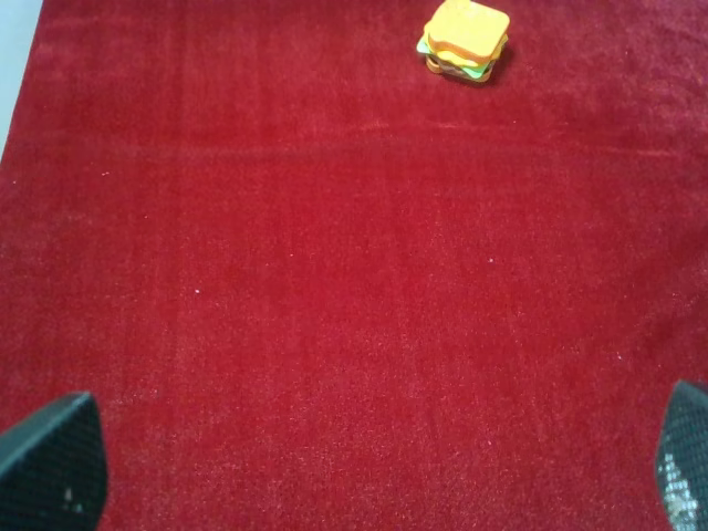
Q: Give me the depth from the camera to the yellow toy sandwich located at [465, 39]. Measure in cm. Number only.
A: 47.0
